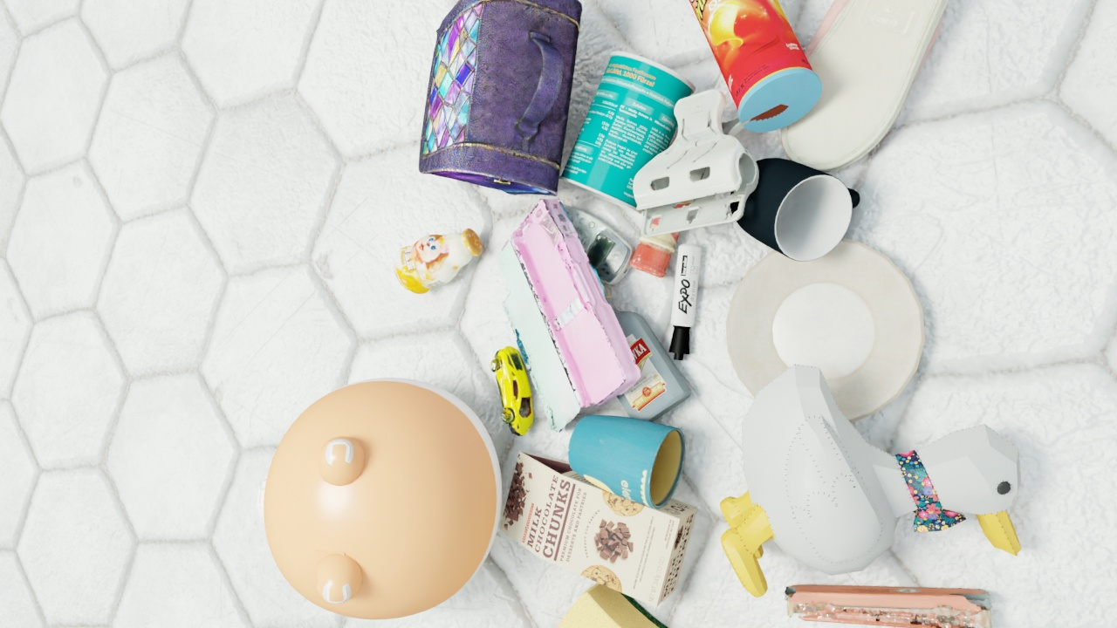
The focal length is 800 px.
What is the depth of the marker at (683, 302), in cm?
87.2
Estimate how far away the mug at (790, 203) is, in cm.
79.3
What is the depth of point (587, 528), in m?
0.847
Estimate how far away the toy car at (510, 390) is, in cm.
93.9
